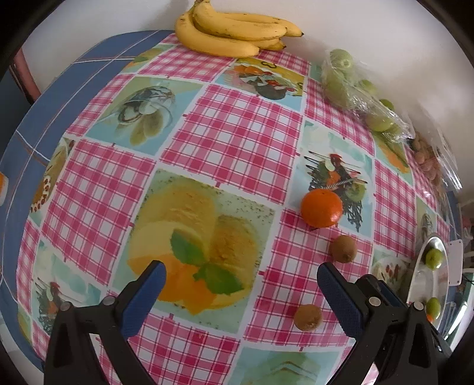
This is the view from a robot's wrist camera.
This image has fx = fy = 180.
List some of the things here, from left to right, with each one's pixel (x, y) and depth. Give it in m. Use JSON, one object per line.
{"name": "brown kiwi", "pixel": [307, 317], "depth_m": 0.118}
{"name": "orange tangerine", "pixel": [320, 208], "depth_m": 0.136}
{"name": "green fruit", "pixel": [335, 89], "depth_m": 0.190}
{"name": "brown kiwi", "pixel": [343, 248], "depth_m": 0.139}
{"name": "green fruit", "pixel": [355, 192], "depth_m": 0.182}
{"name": "green fruit", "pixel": [365, 85], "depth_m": 0.212}
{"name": "green fruit", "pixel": [376, 123], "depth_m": 0.202}

